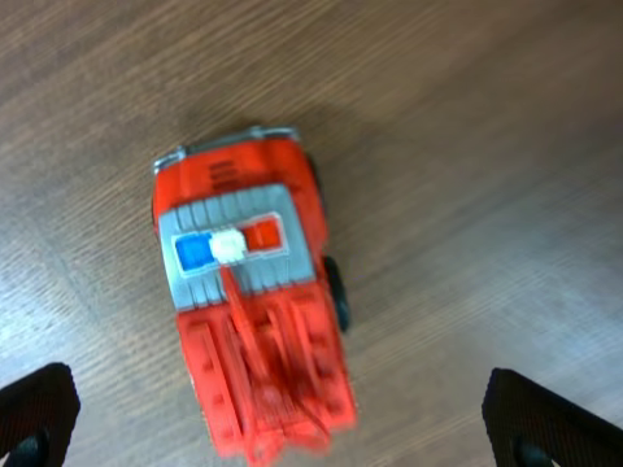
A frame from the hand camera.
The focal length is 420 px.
Find the real distance, not the image one, between point column 74, row 39 and point column 251, row 231. [meters]
0.126 m or so.
Give me the range from the camera to point column 527, row 91. [meters]
I'd estimate 0.188 m.
distance camera point column 74, row 39
[meters]
The camera is 0.168 m from point column 74, row 39.
From the camera, how far is point column 14, row 110 (meters)?
Estimated at 0.170 m.
For the log: distance between point column 527, row 91 and point column 413, row 169 (meters)?
Close to 0.059 m.
